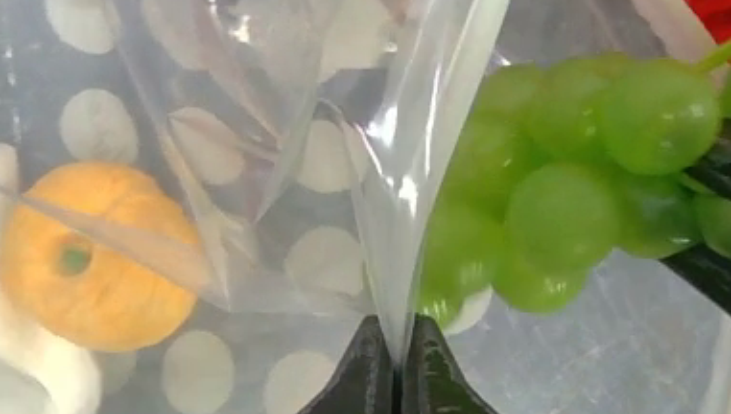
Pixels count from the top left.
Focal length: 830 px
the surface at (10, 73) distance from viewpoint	30cm.
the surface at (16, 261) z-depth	27cm.
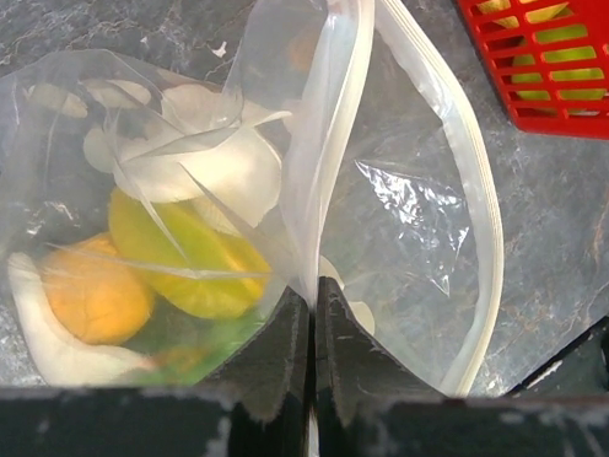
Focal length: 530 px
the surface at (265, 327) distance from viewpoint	11cm.
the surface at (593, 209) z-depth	49cm.
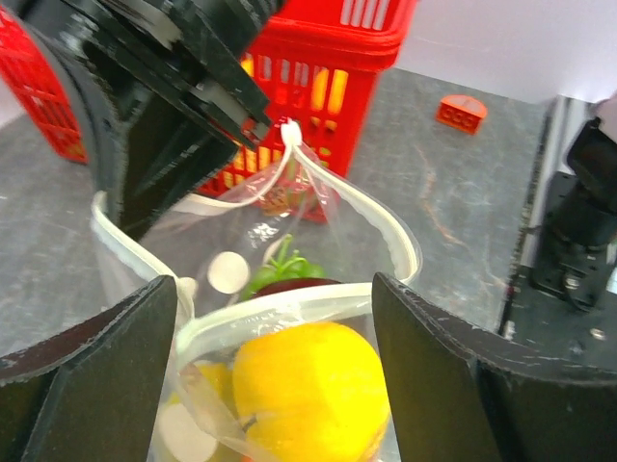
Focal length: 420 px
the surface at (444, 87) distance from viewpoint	70cm.
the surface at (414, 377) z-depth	11cm.
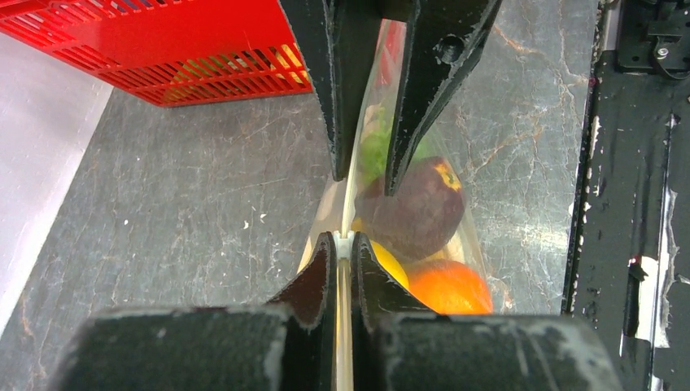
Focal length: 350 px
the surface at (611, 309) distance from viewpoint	30cm.
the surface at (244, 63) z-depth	40cm.
